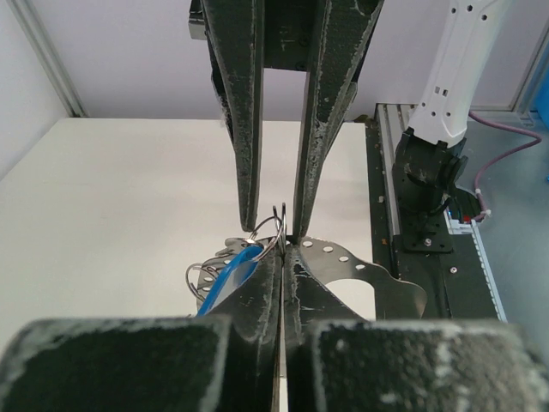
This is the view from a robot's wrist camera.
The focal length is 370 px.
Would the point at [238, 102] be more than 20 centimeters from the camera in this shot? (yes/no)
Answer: No.
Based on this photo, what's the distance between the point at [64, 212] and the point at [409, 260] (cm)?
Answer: 58 centimeters.
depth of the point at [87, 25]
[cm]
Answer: 77 centimeters.
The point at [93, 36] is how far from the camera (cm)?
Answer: 79 centimeters.
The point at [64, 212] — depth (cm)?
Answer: 66 centimeters.
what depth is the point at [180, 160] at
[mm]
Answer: 737 millimeters.
